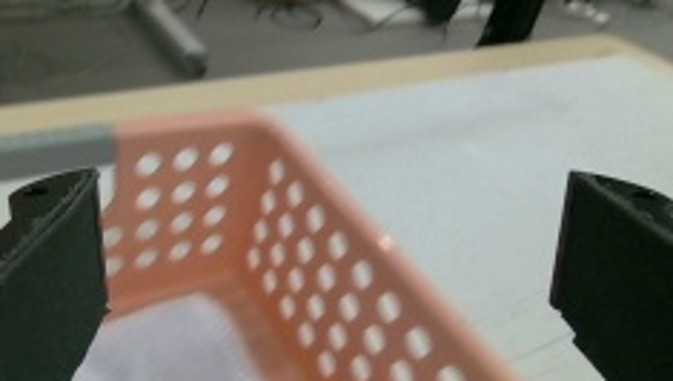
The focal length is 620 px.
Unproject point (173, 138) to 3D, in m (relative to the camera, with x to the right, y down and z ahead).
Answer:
(-0.063, -0.020, 0.233)

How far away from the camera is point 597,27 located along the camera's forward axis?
9.394ft

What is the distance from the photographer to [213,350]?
251 millimetres

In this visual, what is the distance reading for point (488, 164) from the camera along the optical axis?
43.2 centimetres

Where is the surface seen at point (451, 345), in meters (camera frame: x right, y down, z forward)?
(0.032, 0.044, 0.183)

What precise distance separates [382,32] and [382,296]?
2225 millimetres

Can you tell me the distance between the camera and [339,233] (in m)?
0.219

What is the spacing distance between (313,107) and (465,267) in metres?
0.167

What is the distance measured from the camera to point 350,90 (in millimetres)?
505

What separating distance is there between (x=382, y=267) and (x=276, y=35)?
201.9cm

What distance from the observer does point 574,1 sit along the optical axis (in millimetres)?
3123

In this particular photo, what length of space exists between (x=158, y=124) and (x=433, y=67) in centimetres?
39.9

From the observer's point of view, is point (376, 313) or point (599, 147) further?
point (599, 147)

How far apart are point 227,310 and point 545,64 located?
1.631 feet

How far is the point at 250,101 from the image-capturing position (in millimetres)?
442

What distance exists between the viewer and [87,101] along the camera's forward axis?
1.325ft

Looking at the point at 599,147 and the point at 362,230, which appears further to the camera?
the point at 599,147

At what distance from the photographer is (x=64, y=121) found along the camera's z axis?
0.375m

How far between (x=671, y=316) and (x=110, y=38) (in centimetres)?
197.8

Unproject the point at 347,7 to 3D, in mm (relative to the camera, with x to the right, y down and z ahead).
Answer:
(39, -721, 2448)

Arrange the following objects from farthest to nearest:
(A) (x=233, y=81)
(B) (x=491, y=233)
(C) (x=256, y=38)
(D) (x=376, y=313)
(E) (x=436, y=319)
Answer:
(C) (x=256, y=38)
(A) (x=233, y=81)
(B) (x=491, y=233)
(D) (x=376, y=313)
(E) (x=436, y=319)

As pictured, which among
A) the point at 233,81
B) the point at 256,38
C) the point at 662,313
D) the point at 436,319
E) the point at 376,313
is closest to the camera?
the point at 662,313

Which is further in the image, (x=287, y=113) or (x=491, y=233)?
(x=287, y=113)
